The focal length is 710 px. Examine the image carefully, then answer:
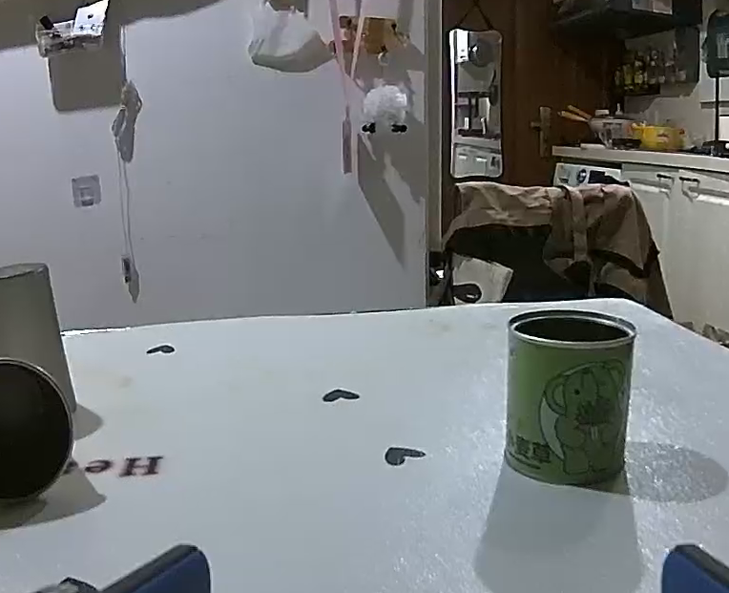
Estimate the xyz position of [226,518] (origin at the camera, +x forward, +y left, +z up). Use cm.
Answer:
(35.9, 7.5, -11.6)

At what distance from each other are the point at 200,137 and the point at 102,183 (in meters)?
0.211

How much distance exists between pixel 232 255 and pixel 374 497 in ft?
3.408

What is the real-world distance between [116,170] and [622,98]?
290.8cm

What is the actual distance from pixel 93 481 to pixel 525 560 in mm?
261

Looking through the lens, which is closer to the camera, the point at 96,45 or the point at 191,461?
the point at 191,461

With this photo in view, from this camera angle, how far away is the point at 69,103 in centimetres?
126.4

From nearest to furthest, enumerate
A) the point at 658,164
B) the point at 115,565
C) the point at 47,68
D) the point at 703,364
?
the point at 115,565, the point at 703,364, the point at 47,68, the point at 658,164

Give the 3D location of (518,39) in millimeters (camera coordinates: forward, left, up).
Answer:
(3428, -756, 1331)

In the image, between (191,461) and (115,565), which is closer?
(115,565)

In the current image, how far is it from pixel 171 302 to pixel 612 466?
3.663ft

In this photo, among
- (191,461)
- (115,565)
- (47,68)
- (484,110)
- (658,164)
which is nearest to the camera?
(115,565)

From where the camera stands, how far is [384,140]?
1.350m

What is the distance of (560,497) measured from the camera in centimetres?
36.6

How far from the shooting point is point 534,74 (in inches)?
136.47

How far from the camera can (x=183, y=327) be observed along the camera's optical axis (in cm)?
74.5

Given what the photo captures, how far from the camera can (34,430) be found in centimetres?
39.6

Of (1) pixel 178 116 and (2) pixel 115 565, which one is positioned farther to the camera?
(1) pixel 178 116

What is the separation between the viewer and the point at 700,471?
38.0 cm

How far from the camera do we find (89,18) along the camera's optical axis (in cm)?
120.3

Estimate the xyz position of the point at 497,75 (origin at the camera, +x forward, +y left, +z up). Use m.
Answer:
(3.462, -0.652, 1.132)

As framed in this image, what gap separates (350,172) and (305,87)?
187mm

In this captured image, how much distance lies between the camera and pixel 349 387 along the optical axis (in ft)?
1.824
